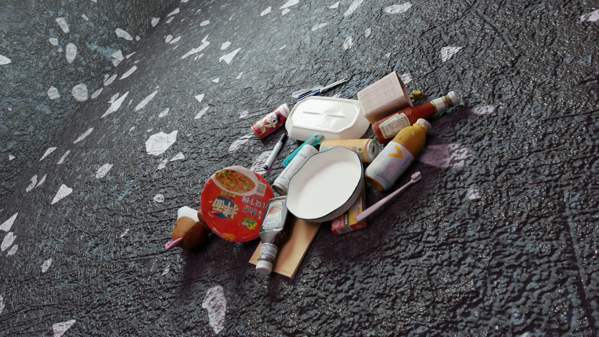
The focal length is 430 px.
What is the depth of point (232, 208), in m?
1.065
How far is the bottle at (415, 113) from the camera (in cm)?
102.8
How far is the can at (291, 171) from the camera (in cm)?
111.7
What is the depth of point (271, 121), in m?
1.312
